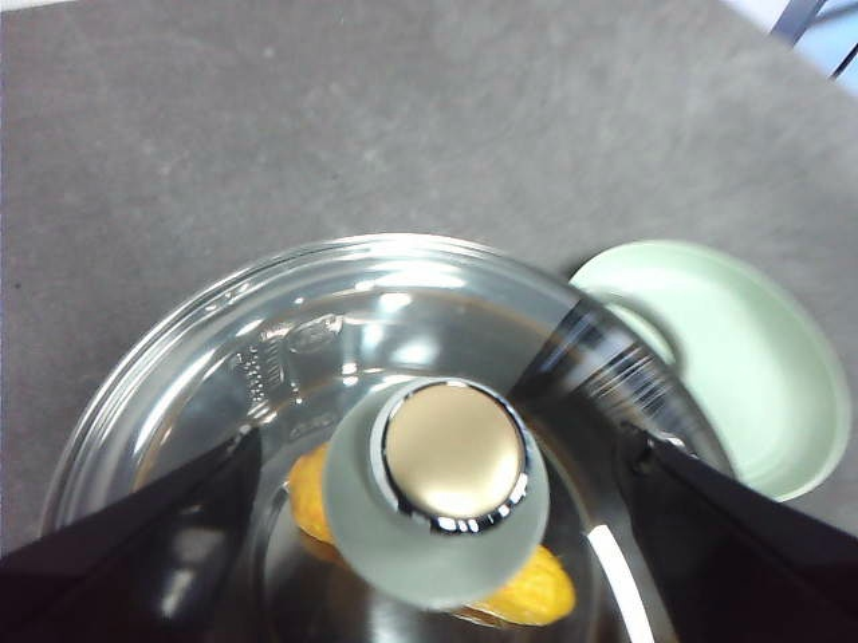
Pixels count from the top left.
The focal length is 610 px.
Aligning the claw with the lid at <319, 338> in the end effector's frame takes 5.5 centimeters left and 3.3 centimeters down.
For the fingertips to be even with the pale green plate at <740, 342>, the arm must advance 30.2 centimeters.
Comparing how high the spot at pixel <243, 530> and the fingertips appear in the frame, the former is lower.
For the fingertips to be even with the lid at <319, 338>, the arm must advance 14.5 centimeters.
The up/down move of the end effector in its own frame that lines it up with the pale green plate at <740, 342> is 10.0 centimeters down.
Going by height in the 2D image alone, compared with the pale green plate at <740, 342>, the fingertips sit lower.
